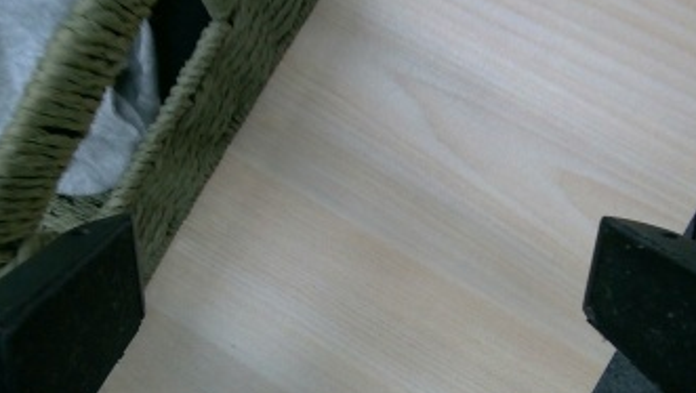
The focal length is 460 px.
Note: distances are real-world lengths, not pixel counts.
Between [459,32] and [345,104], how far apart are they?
6.1 cm

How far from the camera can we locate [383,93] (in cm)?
21.3

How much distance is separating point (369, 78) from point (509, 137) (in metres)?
0.069

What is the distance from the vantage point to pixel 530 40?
0.695 ft

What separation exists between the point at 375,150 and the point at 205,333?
0.117m

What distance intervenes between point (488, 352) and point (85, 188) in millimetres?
186

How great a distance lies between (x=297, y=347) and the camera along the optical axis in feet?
0.684

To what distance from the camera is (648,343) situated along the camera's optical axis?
8.1 centimetres

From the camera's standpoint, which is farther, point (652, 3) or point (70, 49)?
point (652, 3)

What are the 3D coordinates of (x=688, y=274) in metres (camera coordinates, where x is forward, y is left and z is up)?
(0.072, -0.051, -0.012)

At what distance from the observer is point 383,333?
0.681ft

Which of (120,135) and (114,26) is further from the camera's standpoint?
(120,135)

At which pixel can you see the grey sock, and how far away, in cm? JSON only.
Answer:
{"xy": [7, 13], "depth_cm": 16.0}

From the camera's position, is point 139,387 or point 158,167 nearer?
point 158,167

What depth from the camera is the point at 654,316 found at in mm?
79

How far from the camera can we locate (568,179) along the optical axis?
208 millimetres

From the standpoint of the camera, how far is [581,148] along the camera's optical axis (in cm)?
20.9

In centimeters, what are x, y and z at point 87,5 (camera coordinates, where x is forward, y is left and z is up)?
(9.4, 5.5, 4.1)
